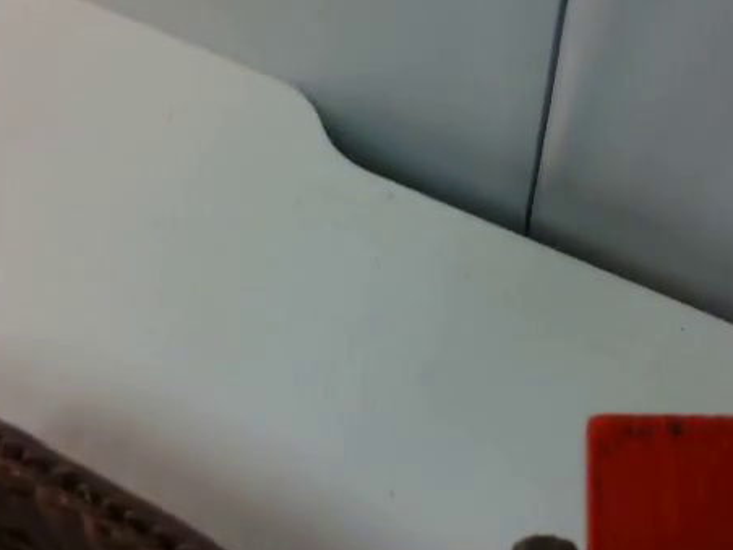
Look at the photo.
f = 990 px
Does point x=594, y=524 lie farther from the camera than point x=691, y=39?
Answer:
no
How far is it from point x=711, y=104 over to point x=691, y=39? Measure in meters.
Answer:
0.035
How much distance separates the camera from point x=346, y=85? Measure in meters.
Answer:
0.511
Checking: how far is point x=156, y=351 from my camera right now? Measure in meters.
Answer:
0.460
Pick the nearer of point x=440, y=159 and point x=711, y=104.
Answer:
point x=711, y=104
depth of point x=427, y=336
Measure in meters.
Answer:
0.453
